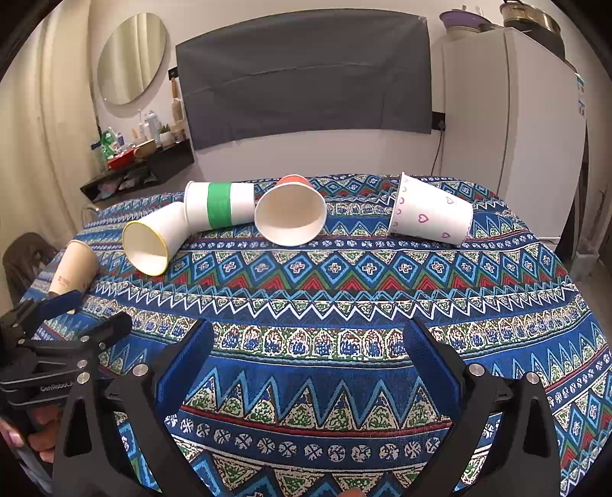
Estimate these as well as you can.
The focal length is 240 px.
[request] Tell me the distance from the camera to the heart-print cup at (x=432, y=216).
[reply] 21.6 cm
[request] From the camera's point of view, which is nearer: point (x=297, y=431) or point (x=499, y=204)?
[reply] Point (x=297, y=431)
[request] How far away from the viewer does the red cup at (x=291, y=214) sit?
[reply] 26.3 cm
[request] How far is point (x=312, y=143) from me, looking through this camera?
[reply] 97.4 cm
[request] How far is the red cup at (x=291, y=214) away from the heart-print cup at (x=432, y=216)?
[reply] 15.5 cm
